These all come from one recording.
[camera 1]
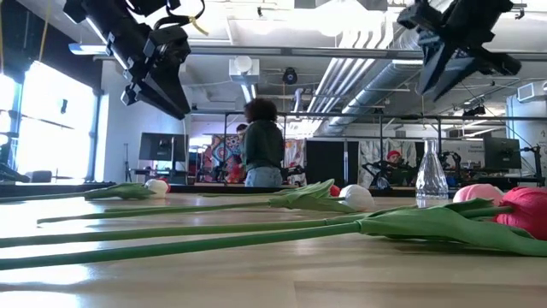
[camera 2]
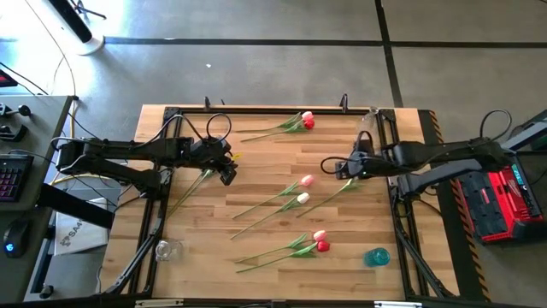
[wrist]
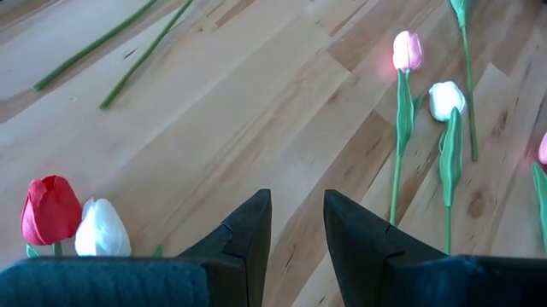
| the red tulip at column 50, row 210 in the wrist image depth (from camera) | 17.9 centimetres |
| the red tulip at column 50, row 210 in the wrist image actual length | 4.6 centimetres |
